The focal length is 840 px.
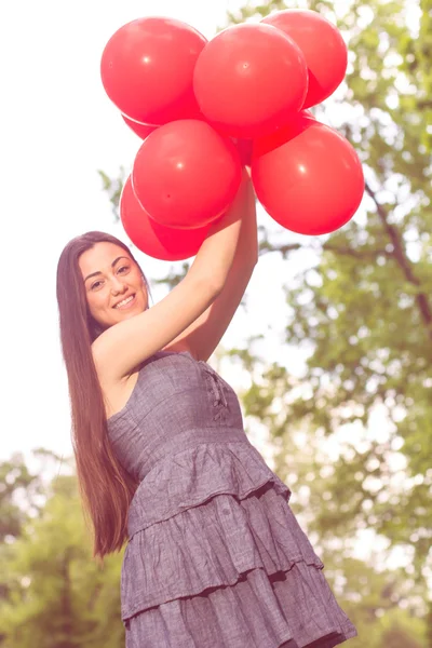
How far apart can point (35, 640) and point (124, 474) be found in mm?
8517

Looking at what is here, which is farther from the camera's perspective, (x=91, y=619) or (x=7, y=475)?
(x=7, y=475)

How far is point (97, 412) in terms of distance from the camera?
2506 millimetres

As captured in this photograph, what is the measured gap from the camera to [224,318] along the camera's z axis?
3.08 metres

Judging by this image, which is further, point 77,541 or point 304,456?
point 304,456

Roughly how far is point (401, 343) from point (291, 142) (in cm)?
845

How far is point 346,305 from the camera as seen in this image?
35.4 feet

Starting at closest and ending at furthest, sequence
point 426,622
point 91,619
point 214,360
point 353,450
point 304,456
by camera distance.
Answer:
point 91,619, point 353,450, point 426,622, point 214,360, point 304,456

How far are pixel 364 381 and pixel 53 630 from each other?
5194 millimetres

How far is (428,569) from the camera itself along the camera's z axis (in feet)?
37.7

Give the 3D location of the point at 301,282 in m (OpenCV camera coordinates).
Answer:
(1.20, -0.58, 11.66)

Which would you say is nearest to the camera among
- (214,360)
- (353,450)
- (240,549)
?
(240,549)

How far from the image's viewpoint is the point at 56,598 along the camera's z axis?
33.8 ft

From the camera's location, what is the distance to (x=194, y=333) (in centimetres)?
299

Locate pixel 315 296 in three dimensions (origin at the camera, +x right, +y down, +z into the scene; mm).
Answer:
(1394, -384, 11680)

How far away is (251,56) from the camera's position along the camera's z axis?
2.28 meters

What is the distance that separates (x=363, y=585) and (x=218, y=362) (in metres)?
9.19

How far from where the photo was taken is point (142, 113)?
253 centimetres

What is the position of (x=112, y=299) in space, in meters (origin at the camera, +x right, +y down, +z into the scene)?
(-0.33, -0.08, 2.66)

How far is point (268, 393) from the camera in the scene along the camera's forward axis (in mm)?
11703

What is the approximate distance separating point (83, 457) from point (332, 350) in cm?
876

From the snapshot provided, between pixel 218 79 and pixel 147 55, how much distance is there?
270 mm

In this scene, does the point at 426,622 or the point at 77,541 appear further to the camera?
the point at 426,622
